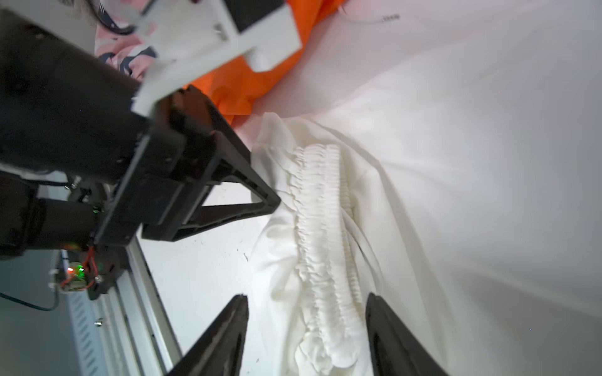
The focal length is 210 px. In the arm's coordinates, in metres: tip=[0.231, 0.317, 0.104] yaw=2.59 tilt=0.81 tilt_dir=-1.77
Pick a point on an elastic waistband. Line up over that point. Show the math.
Elastic waistband: at (323, 227)
Going straight down, the gripper lands at: (331, 288)
Gap right in the picture: about -0.003 m
Gap up in the picture: about 0.038 m
Picture right, in the arm's axes = (cos(yaw), sin(yaw)) = (cos(2.59), sin(2.59)) = (-0.852, 0.524)
Picture up, in the arm's axes = (-sin(yaw), cos(yaw)) = (-0.524, -0.852)
Move = gap right * picture right + gap up * picture up = -0.003 * (-0.852, 0.524) + 0.038 * (-0.524, -0.852) = (-0.017, -0.034) m
New position = tip + move = (0.231, 0.317) + (-0.017, -0.034) = (0.214, 0.283) m
Distance to move = sqrt((-0.017)^2 + (-0.034)^2) = 0.038 m
Lined up to begin with (within 0.02 m)? 0.038 >= 0.02, so no
